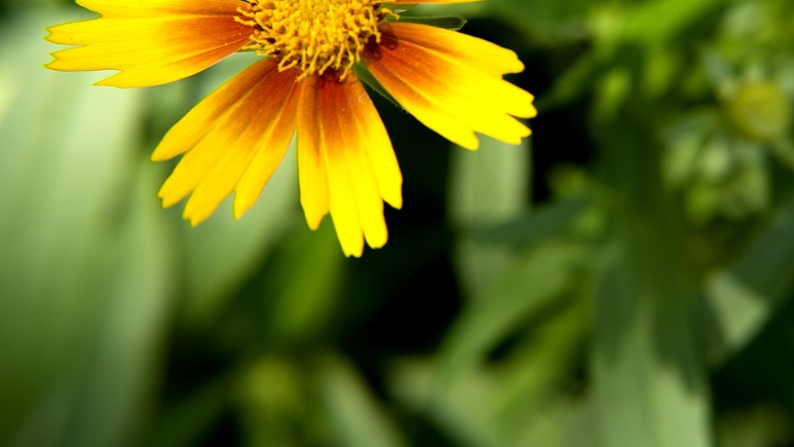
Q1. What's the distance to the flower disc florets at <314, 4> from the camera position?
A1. 0.147 meters

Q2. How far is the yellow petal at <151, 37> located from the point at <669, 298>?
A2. 0.083 meters

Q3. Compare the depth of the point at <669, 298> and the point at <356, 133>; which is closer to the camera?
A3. the point at <356, 133>

